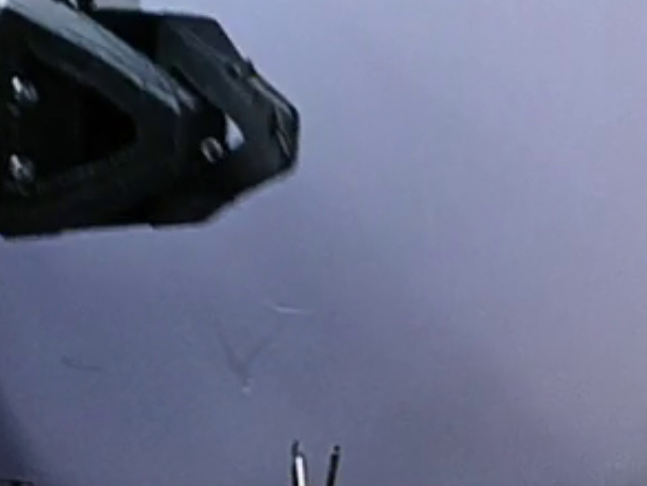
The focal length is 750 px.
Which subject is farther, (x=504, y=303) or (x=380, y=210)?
(x=504, y=303)

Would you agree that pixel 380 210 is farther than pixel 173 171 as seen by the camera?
Yes

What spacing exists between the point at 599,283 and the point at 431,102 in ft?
0.888

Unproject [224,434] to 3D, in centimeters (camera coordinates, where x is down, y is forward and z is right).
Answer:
(18.8, 71.8, -9.6)

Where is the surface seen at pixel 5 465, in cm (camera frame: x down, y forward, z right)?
(23.0, 68.8, -31.5)

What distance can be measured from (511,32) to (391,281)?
26.3 centimetres

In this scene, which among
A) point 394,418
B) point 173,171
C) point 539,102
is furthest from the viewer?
point 394,418

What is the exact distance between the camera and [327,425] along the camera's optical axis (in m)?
0.734

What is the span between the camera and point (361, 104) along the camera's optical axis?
0.667m

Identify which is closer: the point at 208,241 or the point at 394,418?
the point at 208,241

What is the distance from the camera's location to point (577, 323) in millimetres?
762

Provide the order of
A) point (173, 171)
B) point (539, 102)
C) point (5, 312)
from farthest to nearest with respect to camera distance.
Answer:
1. point (539, 102)
2. point (5, 312)
3. point (173, 171)

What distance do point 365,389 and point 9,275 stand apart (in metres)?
0.357

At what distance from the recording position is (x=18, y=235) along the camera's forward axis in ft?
0.640

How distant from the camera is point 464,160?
0.697 metres

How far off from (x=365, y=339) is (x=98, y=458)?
289 millimetres

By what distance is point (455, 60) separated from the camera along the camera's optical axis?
0.673 meters

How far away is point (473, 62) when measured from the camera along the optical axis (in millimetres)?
676

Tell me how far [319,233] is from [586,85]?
0.993 feet

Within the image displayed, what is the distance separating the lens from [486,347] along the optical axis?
0.747m

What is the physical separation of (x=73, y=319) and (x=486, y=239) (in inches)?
15.74

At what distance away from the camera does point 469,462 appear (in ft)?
2.532

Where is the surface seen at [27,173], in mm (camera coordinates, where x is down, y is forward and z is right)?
(-17, 187, -78)
